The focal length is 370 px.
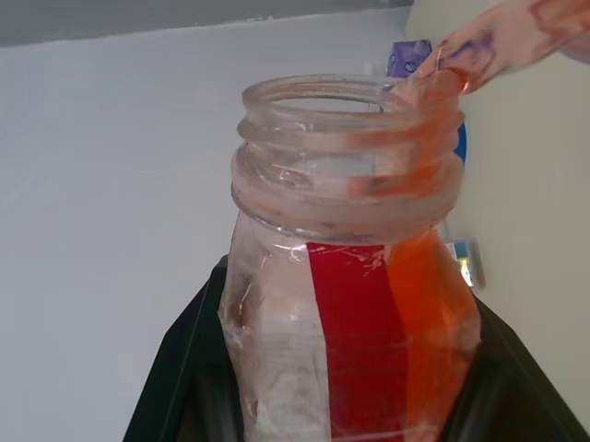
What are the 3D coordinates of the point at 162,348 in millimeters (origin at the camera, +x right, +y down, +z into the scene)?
(-24, 23, 66)

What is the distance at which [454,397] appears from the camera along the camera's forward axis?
0.065 metres

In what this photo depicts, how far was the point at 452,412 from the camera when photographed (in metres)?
0.065

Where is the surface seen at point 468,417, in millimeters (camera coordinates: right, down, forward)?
(31, 35, 65)

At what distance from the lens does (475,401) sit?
6.5 cm

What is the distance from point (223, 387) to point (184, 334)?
0.012 meters

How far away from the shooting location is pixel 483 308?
7.6cm

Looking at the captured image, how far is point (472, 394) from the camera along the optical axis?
0.214 feet

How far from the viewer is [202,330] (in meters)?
0.067

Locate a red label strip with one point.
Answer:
[355, 341]

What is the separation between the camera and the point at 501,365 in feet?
0.210

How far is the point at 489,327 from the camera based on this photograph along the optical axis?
72 mm
